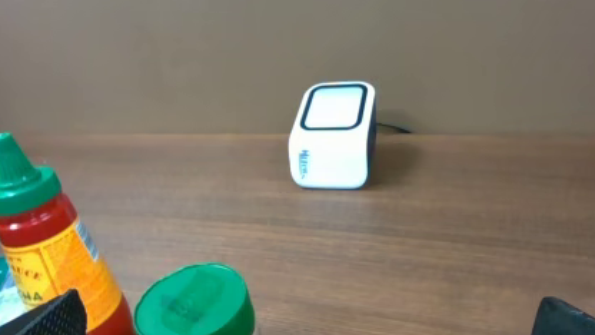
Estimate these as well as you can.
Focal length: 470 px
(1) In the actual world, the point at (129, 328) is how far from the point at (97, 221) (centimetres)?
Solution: 24.1 centimetres.
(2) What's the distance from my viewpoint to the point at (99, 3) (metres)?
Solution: 0.695 metres.
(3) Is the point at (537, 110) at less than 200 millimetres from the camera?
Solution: No.
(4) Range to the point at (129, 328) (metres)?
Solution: 0.338 metres.
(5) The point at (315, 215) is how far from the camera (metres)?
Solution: 0.481 metres.
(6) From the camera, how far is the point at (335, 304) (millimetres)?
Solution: 365 millimetres.
